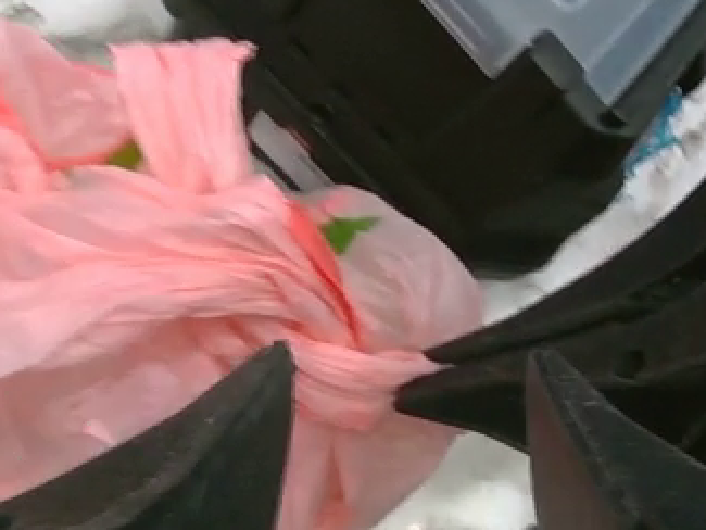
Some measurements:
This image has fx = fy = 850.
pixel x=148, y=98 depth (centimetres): 22.0
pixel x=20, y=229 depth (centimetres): 19.9
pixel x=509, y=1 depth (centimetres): 28.1
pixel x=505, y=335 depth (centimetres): 24.1
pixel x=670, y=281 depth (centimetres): 20.8
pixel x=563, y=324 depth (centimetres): 23.0
